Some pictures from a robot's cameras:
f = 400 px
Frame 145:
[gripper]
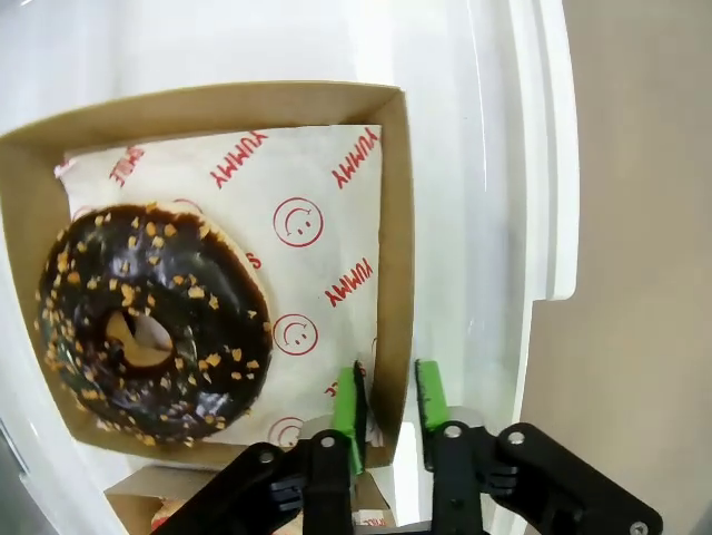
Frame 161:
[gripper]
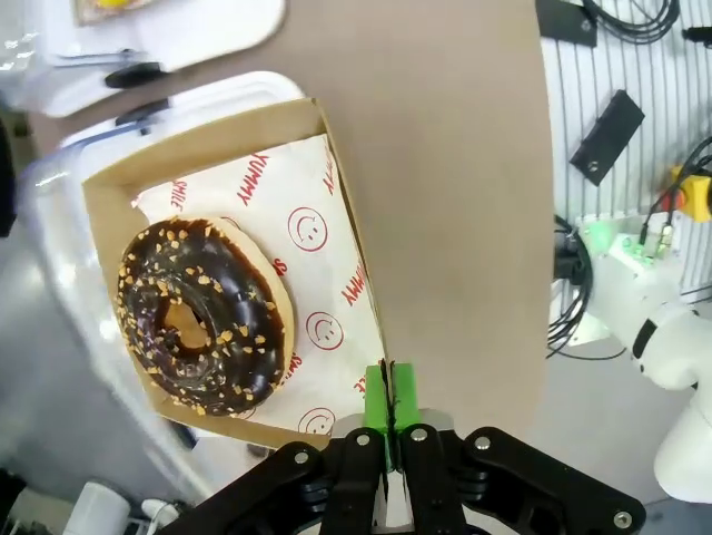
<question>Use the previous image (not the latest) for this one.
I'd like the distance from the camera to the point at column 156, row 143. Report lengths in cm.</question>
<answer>13.0 centimetres.</answer>
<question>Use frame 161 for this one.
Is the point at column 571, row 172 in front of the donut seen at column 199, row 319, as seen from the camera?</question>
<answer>No.</answer>
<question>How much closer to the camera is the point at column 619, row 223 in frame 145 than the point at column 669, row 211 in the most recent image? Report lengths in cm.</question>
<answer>35.5 centimetres.</answer>
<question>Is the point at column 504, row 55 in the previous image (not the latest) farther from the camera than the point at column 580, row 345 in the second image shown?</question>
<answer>No.</answer>
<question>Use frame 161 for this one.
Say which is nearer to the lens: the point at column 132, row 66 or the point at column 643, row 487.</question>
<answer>The point at column 132, row 66.</answer>
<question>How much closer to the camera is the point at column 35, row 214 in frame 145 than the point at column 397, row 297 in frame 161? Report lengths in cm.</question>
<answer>34.5 centimetres.</answer>
